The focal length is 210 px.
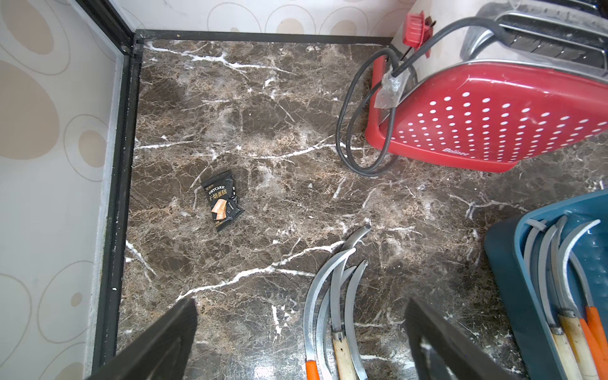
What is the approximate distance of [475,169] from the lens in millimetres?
392

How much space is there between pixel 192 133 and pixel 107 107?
181 mm

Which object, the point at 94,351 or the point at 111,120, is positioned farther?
the point at 111,120

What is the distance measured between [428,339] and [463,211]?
1.280ft

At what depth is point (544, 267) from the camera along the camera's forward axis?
362 millimetres

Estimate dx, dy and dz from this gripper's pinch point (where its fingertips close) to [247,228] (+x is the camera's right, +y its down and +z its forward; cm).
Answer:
(-8.8, 0.9, 25.1)

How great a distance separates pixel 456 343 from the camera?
0.226ft

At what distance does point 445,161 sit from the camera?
37.7 centimetres

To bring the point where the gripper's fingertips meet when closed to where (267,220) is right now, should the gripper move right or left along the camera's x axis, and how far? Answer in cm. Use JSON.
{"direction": "left", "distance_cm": 5.6}

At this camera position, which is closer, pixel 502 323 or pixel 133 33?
pixel 502 323

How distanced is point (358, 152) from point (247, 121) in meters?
0.209

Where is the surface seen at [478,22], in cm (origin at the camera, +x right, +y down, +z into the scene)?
(16.5, -14.6, 19.9)

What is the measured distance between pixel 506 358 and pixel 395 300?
201 millimetres

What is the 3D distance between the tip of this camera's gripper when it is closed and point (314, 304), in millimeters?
267

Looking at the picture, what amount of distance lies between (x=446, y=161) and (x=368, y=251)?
20.6 centimetres

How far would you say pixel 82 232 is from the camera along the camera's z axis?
0.337 metres

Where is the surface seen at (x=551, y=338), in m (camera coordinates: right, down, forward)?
(0.332, 0.186, 0.283)

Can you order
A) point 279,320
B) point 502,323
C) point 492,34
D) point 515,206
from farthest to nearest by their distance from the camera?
point 515,206
point 502,323
point 279,320
point 492,34

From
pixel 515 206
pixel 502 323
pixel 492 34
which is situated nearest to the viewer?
pixel 492 34

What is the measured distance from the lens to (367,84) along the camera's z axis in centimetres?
41.6

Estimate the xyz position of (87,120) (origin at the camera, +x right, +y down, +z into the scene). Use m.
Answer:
(-0.356, -0.108, 0.354)

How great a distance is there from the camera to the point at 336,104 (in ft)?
1.322

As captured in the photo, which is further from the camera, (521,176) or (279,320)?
(521,176)

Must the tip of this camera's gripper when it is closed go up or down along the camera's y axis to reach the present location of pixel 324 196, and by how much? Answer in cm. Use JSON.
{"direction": "up", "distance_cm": 3.9}

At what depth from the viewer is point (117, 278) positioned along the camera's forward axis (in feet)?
1.091

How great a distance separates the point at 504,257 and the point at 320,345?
308 mm

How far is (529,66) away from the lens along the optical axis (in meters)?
0.213
